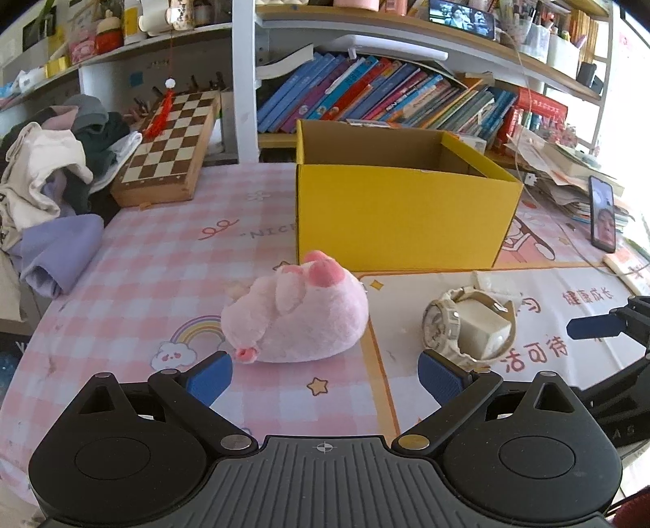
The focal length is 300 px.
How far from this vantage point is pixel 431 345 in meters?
0.233

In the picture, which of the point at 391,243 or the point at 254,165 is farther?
the point at 254,165

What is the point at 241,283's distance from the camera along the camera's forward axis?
301 millimetres

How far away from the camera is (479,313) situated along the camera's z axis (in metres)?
0.236

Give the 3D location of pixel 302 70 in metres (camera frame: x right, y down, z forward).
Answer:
(-0.051, -0.443, 0.528)

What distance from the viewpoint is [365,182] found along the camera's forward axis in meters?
0.253

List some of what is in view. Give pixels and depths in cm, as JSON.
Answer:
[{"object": "pink plush pig", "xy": [297, 321], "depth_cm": 19.4}, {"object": "worktop", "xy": [163, 260], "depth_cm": 32.5}, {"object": "yellow box", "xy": [400, 215], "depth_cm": 27.8}]

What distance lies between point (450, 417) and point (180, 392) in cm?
7.7

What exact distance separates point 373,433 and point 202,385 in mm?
136

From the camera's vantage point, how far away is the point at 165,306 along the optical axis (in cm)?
27.0

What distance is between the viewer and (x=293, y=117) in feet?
1.943

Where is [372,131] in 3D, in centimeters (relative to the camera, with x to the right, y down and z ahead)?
(6.9, -22.4, 41.4)

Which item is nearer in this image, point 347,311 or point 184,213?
point 347,311

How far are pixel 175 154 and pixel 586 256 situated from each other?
730 millimetres

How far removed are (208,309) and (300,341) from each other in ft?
0.390

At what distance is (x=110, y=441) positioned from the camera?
0.050m

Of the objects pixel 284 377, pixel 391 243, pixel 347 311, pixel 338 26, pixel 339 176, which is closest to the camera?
pixel 347 311

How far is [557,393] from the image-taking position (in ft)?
0.231
